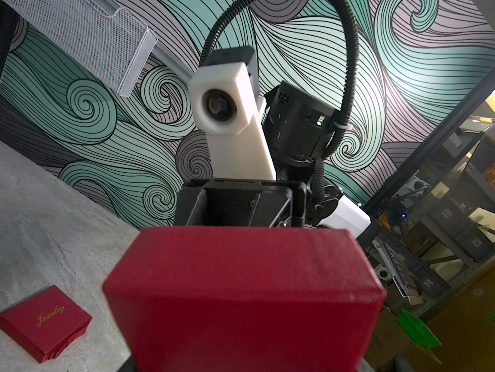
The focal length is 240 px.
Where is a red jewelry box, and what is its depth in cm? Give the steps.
Pixel: (48, 321)
Edge pixels: (22, 302), (70, 343)
Size in pixels = sqrt((70 - 22)**2 + (343 - 302)**2) = 63 px
Actual size ~ 9.2 cm
Distance from the camera = focal length * actual size / size in pixels = 240 * 9.2 / 63 = 35.0 cm
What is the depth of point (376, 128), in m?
0.657
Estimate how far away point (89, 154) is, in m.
0.688
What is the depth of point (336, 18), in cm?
56.8
